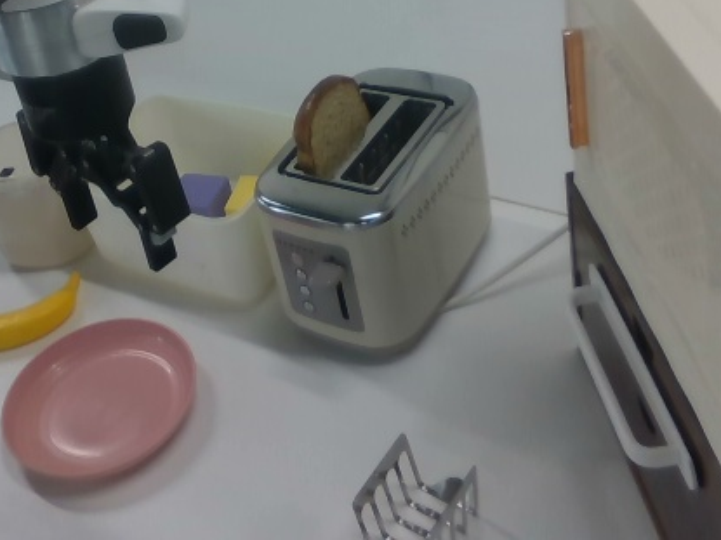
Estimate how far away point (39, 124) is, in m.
0.692
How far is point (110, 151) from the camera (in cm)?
70.0
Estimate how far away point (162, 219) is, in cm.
69.8
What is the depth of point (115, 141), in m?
0.699
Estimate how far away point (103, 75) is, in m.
0.677
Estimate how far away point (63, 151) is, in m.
0.731
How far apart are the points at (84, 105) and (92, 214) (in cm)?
15.8
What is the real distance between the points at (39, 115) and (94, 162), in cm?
5.4
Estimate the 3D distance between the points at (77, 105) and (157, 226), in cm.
9.8
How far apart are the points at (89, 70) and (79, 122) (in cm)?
3.4
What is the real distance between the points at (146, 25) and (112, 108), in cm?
6.9
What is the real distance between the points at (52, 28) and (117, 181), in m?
0.130
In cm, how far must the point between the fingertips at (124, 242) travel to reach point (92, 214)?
4.4
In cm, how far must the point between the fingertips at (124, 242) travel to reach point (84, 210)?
4.5
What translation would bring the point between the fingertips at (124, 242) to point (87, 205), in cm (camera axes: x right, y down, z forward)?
-3.0, -2.5, 2.4
